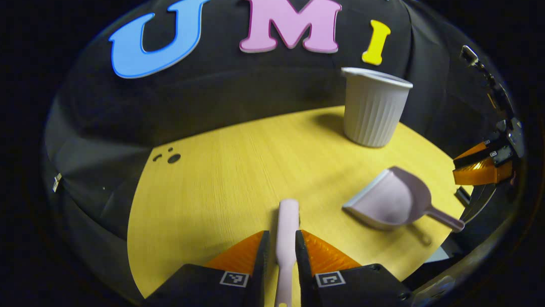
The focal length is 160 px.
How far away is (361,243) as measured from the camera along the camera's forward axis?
8.78 inches

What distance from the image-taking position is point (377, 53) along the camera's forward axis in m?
0.477

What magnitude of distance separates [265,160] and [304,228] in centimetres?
23.6

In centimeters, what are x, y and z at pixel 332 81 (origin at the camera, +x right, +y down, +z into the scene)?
(23.4, -33.0, 55.6)

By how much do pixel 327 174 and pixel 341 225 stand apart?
0.153 metres

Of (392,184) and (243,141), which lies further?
(243,141)

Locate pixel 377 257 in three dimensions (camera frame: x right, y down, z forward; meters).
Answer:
(0.194, 0.219, 0.189)

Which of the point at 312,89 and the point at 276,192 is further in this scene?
the point at 312,89

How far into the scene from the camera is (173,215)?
303 mm

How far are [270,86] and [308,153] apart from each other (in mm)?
293

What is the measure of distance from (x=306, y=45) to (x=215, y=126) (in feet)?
1.537

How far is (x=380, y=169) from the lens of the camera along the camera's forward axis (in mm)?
369

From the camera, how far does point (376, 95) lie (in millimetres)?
329

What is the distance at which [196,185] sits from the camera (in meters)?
0.384

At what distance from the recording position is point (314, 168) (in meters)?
0.403

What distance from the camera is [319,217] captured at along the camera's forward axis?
289mm

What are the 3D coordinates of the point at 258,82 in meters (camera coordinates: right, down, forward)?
(-0.048, -0.268, 0.485)

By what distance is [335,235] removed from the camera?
0.250 metres

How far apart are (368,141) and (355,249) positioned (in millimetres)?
359

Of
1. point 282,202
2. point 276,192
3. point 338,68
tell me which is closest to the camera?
point 282,202

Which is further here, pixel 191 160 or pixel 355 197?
pixel 191 160

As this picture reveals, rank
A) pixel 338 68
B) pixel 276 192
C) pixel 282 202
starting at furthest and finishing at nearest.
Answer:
pixel 338 68
pixel 276 192
pixel 282 202

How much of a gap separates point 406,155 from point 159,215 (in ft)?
2.492
